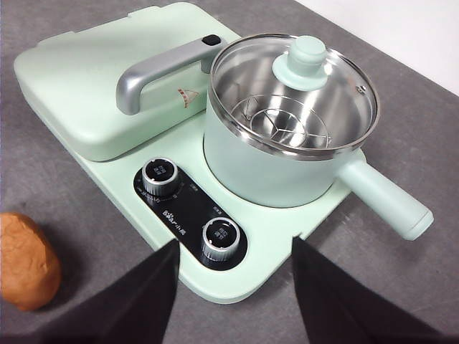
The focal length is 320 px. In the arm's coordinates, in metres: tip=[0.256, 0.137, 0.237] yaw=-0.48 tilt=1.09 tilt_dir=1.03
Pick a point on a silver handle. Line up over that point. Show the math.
Silver handle: at (154, 72)
Spot straight below the gripper: below the image
Error right in the image: about -0.072 m
Error up in the image: about 0.218 m
Image right, in the arm's axes = (cos(yaw), sin(yaw)) = (cos(-0.48), sin(-0.48)) = (0.887, -0.462)
Image up, in the arm's axes = (-sin(yaw), cos(yaw)) = (0.462, 0.887)
Move = error right * image right + error up * image up = -0.072 * (0.887, -0.462) + 0.218 * (0.462, 0.887) = (0.037, 0.227) m
Goal = tip + move = (0.256, 0.137) + (0.037, 0.227) = (0.293, 0.364) m
Length of the move = sqrt(0.037^2 + 0.227^2) = 0.230 m
Lined up to begin with (within 0.02 m)? 0.230 >= 0.02, so no
